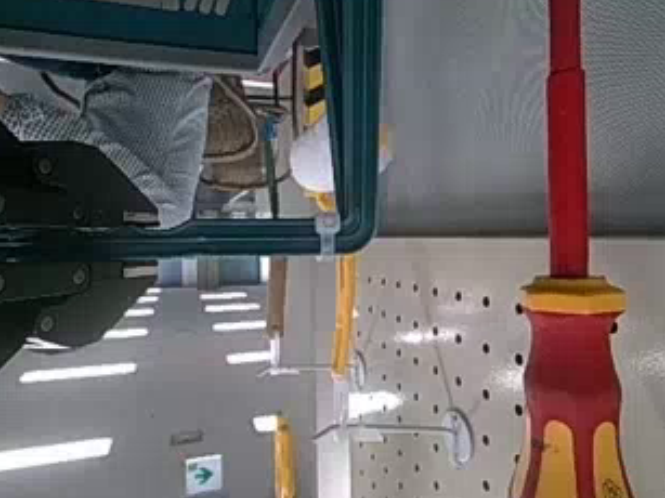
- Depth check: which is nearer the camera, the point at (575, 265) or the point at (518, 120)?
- the point at (575, 265)
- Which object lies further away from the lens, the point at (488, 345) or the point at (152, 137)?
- the point at (152, 137)
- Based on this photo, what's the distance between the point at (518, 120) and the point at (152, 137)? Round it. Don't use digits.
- ninety-five centimetres
